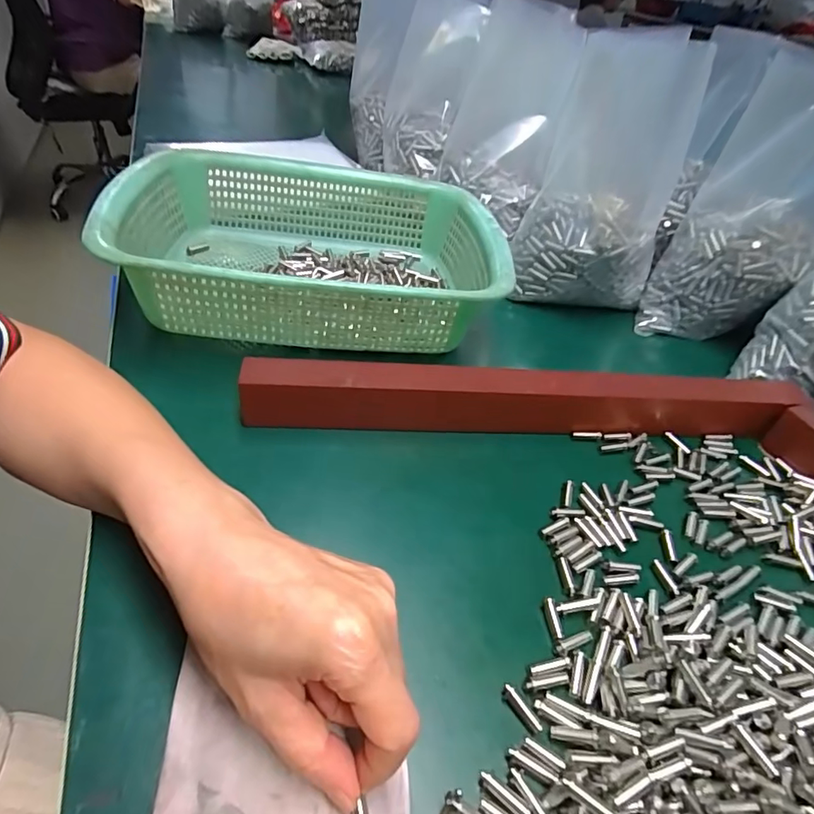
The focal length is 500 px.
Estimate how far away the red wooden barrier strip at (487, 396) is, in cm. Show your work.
Opposite edges: (238, 389), (802, 403)
Actual size: about 38.7 cm
Apparent size = sqrt((802 - 238)^2 + (403 - 389)^2) = 564 px
Depth = focal length * actual size / apparent size = 500 * 38.7 / 564 = 34.3 cm
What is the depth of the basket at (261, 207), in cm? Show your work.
Opposite edges: (80, 234), (514, 280)
Actual size: about 36.8 cm
Apparent size = sqrt((514 - 80)^2 + (280 - 234)^2) = 436 px
Depth = focal length * actual size / apparent size = 500 * 36.8 / 436 = 42.2 cm
